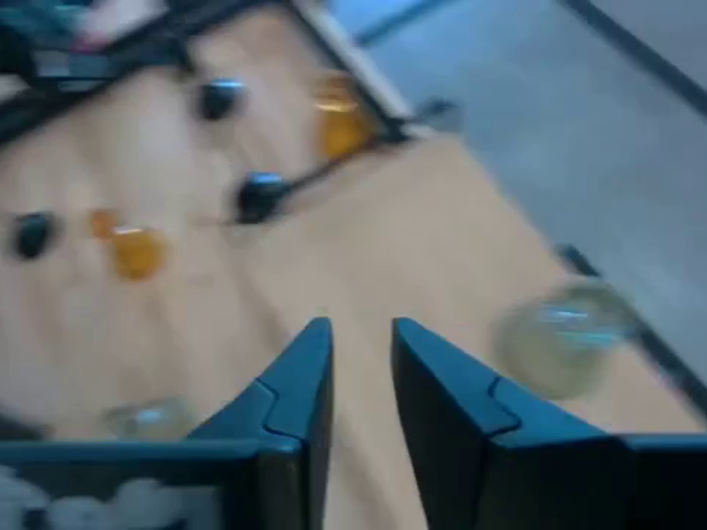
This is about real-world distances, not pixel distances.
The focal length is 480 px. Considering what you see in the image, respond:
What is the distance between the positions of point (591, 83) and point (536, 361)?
5.260 feet

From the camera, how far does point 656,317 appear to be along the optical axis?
130.1 centimetres

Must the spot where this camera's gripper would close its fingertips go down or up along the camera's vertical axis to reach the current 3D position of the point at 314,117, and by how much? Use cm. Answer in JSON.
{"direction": "up", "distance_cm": 21.3}

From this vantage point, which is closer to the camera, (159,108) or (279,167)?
(279,167)

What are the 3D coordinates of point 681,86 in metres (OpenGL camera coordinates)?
(1.049, 0.574, -1.570)

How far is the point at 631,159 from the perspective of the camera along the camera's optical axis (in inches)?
58.68

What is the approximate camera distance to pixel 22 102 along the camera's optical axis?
2.256 ft

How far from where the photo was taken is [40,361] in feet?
1.77

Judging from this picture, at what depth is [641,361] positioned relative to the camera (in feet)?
1.08

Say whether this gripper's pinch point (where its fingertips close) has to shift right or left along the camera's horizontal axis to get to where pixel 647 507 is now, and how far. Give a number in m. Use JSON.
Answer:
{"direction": "right", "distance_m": 0.019}

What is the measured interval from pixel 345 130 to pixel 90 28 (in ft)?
1.65

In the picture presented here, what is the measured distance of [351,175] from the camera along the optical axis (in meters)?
0.58

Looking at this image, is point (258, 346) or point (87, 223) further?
point (87, 223)

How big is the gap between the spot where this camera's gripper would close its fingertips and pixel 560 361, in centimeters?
25.4

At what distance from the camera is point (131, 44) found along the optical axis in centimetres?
71.2

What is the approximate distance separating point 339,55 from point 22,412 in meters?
0.59

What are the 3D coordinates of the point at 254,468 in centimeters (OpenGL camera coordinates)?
(-0.7, -1.4, -3.3)

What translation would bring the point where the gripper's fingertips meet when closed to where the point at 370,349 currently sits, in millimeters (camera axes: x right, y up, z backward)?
(8, -45, -246)

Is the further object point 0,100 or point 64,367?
point 0,100

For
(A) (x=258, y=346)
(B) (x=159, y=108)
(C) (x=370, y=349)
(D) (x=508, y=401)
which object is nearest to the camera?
(D) (x=508, y=401)

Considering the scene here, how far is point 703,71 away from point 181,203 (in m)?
1.76

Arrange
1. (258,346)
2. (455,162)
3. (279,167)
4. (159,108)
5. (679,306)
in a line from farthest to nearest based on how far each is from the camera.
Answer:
(679,306) > (159,108) > (279,167) > (258,346) > (455,162)

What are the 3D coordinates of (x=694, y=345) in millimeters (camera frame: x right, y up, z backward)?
(870, -205, -1262)

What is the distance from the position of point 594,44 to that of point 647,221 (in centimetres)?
69.3

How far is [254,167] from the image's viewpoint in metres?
0.61

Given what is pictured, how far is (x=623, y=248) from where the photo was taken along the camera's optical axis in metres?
1.39

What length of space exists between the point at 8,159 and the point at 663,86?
181.0cm
